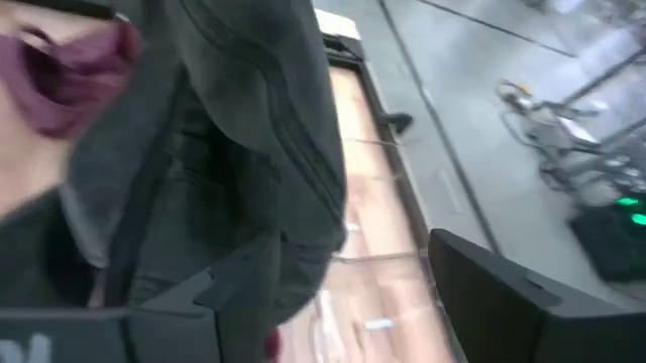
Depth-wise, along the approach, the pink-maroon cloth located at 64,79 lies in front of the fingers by 276 millimeters.
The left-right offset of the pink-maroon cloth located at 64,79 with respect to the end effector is 296 millimeters to the left.
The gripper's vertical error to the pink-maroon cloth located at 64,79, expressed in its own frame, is 37 millimeters up.
